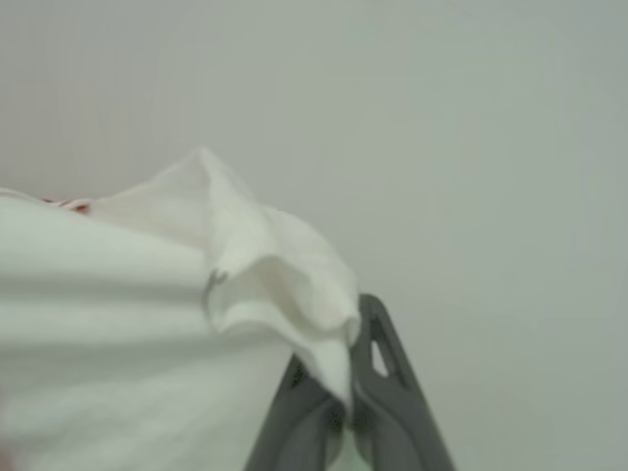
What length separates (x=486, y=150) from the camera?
0.297 m

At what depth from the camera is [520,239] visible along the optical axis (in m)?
0.309

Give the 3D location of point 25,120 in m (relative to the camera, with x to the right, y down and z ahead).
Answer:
(-0.159, -0.063, 0.294)

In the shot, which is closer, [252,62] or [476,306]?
[252,62]

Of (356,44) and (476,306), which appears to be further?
(476,306)

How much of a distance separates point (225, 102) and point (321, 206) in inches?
3.06

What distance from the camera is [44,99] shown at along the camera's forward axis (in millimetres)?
291

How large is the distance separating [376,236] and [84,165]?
0.173 meters

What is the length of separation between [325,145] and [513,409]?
0.207m

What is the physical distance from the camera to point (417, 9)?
27.9 centimetres

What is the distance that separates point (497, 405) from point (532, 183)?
14.4 centimetres

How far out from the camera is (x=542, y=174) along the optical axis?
299 mm

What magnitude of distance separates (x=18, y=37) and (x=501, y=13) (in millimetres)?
255

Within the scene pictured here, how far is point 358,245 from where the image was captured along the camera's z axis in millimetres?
310

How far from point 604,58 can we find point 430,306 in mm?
168

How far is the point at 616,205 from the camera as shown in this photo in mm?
294

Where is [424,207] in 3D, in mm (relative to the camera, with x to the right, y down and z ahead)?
(66, -17, 306)

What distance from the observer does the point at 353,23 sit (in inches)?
11.11

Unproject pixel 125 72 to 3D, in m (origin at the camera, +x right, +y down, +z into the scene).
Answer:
(-0.101, -0.087, 0.288)

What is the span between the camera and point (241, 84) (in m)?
0.289
